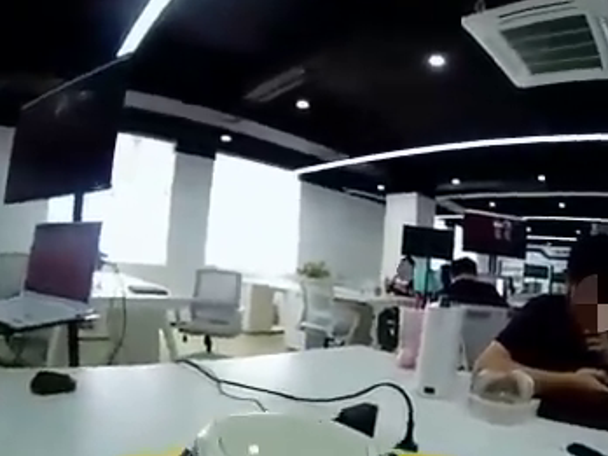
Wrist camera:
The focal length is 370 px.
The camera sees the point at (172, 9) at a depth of 2.602 m.
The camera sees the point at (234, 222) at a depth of 5.573 m.
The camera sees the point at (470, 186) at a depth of 5.597 m.
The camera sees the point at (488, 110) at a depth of 3.617 m.
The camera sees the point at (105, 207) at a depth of 4.180 m.
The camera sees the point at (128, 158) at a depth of 4.457 m.
